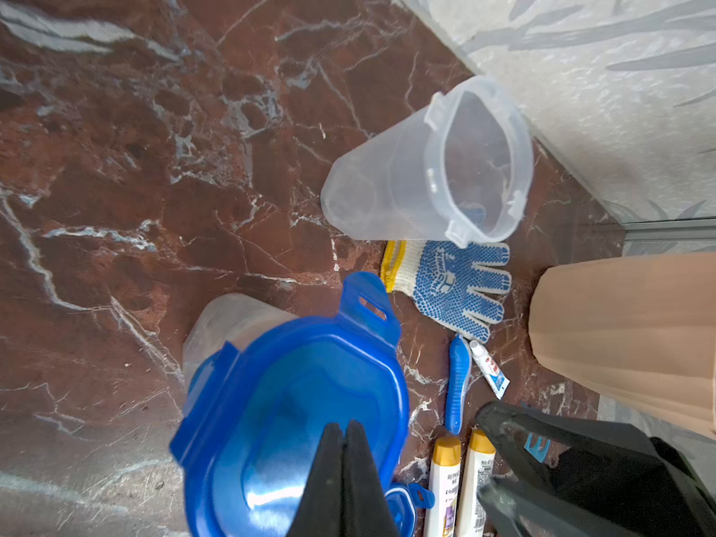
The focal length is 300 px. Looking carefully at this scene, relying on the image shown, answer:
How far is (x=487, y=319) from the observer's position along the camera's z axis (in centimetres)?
39.4

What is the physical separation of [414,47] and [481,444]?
43.4cm

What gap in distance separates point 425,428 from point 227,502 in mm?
307

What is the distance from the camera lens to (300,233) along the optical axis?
0.254 m

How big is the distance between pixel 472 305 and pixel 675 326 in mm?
190

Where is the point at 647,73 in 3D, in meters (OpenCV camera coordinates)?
(0.339, -0.215, 0.371)

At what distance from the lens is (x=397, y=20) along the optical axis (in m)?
0.304

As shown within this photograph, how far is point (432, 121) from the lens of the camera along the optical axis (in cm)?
14.9

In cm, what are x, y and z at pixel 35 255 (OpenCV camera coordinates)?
(-18.6, -0.7, 16.3)

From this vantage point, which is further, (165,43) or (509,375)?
(509,375)

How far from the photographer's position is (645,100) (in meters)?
0.406

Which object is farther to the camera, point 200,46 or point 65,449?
point 200,46

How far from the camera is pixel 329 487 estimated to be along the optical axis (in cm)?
6.8

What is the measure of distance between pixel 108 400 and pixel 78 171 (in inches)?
5.32

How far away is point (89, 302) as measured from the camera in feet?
0.581

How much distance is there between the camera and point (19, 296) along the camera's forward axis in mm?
160

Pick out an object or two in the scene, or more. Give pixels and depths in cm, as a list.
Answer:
- toothpaste tube [490, 369]: 39.3 cm

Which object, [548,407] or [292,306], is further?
[548,407]
